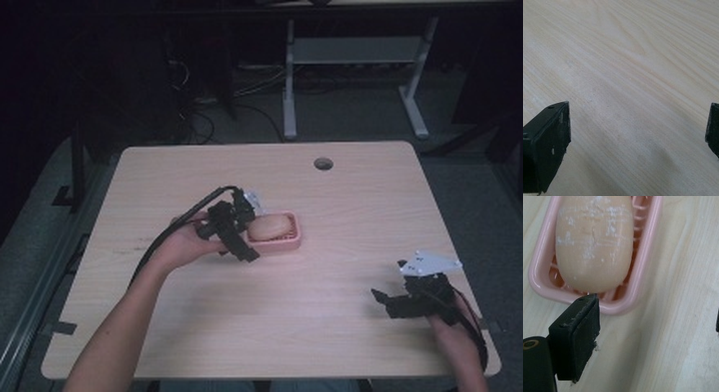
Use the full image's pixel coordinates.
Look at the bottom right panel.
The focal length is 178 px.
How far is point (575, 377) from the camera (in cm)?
7.1
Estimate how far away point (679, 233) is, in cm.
16.9
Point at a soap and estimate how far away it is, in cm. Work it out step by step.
Pixel: (592, 241)
Opposite edges: (555, 244), (632, 244)
Apparent span = 632 - 555 = 77 px
True span ~ 5.5 cm
Distance = focal length * true span / apparent span = 178 * 5.5 / 77 = 12.7 cm
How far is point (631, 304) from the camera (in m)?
0.13
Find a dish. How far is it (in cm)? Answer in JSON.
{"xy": [622, 303], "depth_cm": 13.0}
